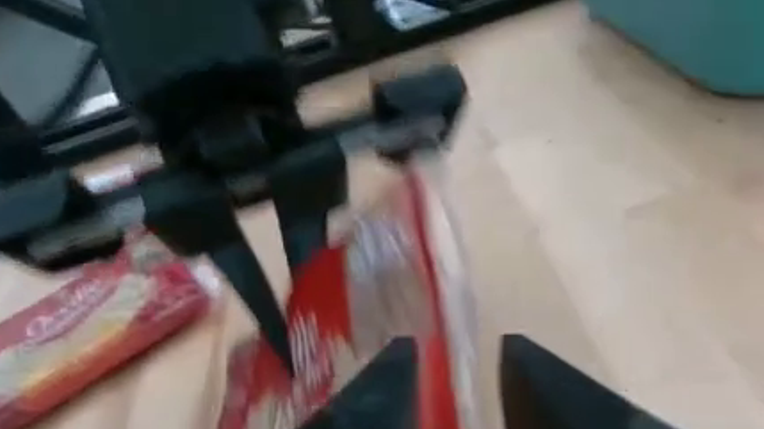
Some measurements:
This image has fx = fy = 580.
What distance along the pointing axis separates the jaws from the red popcorn packet located at (8, 378)?
A. 13.3 inches
B. 23.8 inches
C. 7.5 inches

C

What's the horizontal offset of the red popcorn packet located at (8, 378) from the tool tip in this view?
A. 9.4 inches to the left
B. 9.4 inches to the right

A

In the gripper frame, how far must I translate up or down so I'm aligned with the red popcorn packet located at (8, 378)?
A. 4.9 inches down
B. 4.9 inches up

A

